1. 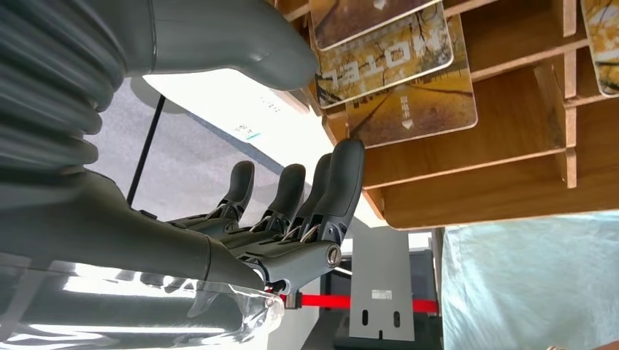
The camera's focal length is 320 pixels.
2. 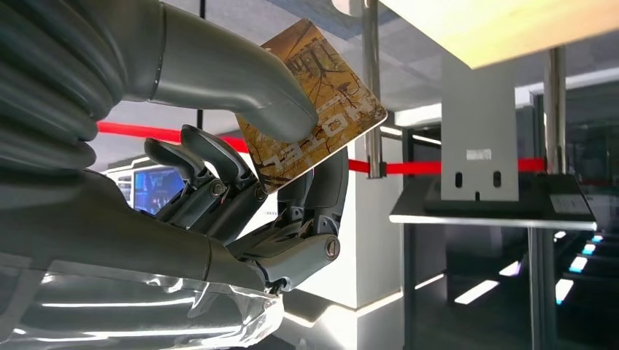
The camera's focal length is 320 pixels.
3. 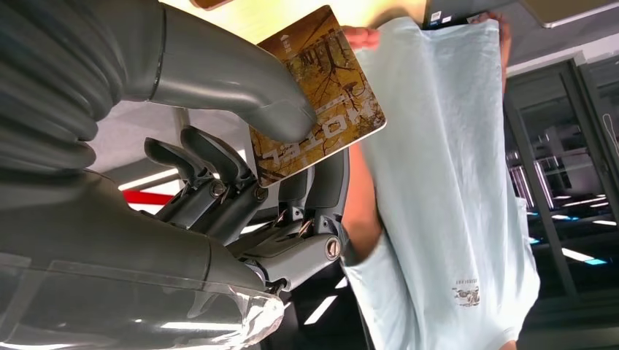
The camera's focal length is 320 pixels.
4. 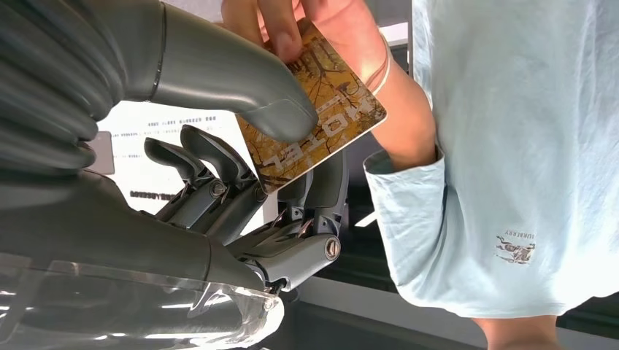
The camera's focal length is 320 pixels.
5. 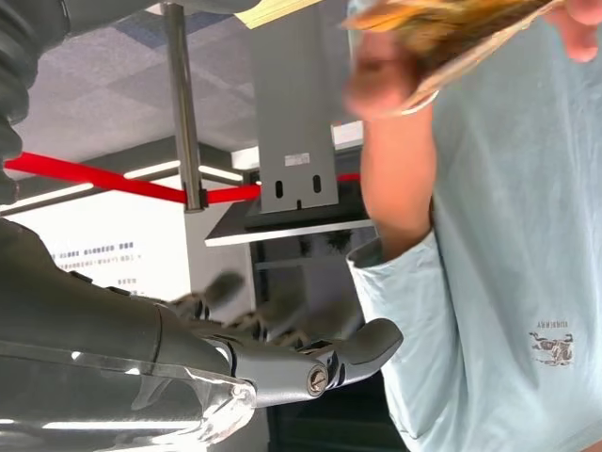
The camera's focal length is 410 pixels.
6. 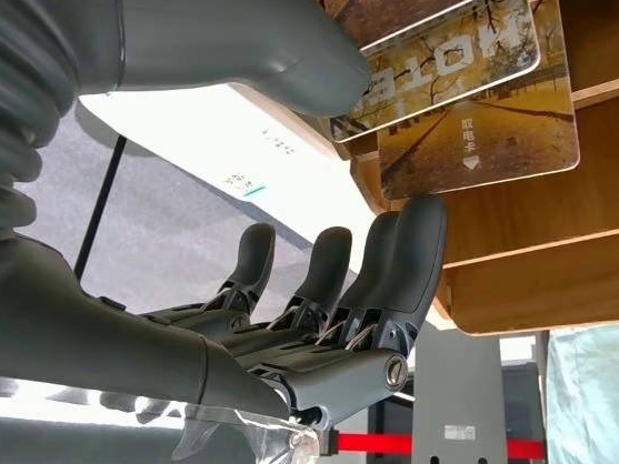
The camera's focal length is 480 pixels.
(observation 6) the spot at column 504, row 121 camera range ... 127 mm
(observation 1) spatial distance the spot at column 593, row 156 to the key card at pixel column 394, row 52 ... 121 mm
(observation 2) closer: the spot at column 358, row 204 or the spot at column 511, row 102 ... the spot at column 511, row 102
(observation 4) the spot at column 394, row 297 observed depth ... 3045 mm
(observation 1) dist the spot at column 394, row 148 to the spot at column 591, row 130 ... 100 mm
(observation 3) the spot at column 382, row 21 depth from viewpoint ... 564 mm
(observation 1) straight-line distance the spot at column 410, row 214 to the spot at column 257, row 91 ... 151 mm
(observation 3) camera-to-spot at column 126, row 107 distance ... 2089 mm
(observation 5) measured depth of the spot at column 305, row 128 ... 1081 mm
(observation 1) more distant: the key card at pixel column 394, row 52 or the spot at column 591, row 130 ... the spot at column 591, row 130
